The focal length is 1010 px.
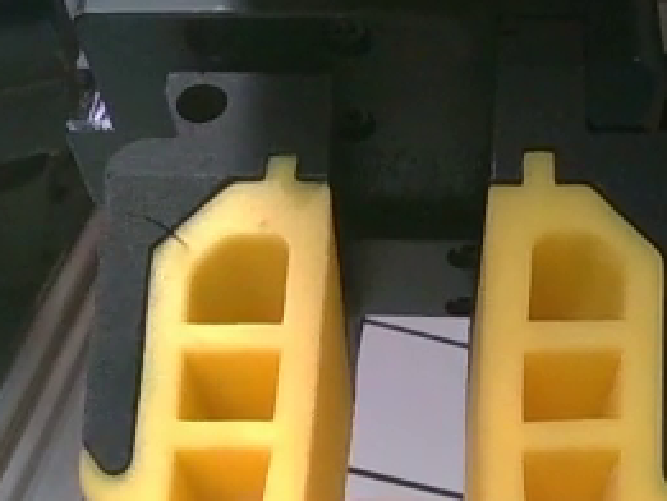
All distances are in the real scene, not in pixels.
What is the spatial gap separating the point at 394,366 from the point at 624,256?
39.6 centimetres

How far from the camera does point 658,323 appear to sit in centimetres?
11.0

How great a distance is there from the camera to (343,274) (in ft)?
0.519

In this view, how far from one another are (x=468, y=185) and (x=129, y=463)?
64mm

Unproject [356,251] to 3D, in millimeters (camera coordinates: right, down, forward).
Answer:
(4, 0, 154)

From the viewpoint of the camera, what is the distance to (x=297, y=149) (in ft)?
0.420

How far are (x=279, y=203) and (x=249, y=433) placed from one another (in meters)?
0.029

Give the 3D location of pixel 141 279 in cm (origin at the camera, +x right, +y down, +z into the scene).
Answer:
(-2.2, 0.4, 11.9)

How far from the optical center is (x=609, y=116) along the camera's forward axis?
121 millimetres

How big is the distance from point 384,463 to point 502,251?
353mm

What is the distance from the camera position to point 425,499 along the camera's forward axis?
1.453ft

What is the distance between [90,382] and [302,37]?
1.99 inches

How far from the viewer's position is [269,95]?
0.436ft

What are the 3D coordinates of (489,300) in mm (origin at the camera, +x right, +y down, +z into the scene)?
(18, 6, 113)

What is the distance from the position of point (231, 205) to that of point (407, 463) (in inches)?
13.86

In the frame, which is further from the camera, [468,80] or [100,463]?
[468,80]

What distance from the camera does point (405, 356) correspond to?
1.677 feet

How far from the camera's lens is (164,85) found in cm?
13.8

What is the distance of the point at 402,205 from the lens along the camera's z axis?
14.9 cm
